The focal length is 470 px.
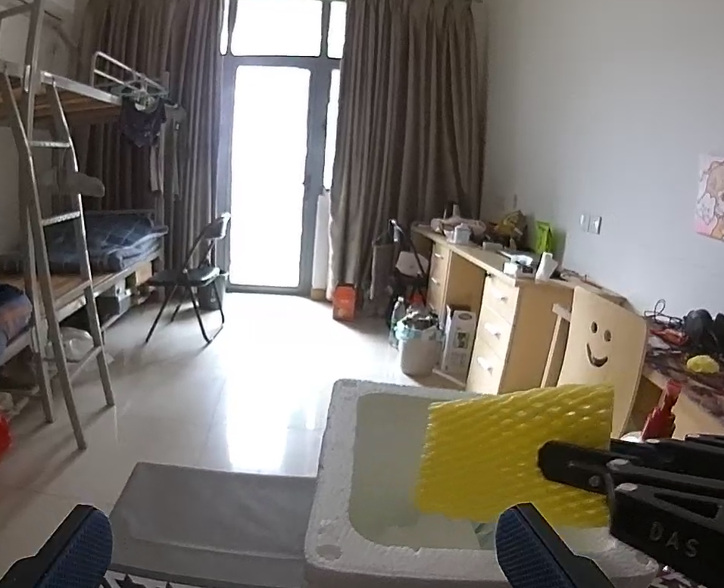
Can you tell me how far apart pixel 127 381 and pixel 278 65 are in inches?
106.50

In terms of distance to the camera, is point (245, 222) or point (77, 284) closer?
point (77, 284)

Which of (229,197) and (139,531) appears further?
(229,197)

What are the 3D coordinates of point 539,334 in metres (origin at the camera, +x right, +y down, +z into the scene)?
(0.714, 0.139, 1.776)

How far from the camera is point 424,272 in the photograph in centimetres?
306.6

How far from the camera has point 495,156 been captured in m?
3.342

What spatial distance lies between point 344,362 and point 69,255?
1749 millimetres

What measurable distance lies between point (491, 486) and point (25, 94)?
1871 millimetres

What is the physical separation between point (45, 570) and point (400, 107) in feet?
12.306

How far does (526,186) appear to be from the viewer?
2852mm

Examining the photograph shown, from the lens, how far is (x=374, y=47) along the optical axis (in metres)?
3.311

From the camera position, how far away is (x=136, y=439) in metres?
1.614

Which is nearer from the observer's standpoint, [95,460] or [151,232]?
[95,460]

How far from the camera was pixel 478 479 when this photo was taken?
0.221 m

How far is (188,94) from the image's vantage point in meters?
3.191

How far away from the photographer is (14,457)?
4.308ft

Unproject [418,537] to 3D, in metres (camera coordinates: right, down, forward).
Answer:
(0.044, 0.171, 0.299)

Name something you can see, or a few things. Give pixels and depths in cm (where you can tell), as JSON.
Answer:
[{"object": "smiley-face chair", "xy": [598, 337], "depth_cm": 115.2}, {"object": "yellow net", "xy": [512, 450]}]
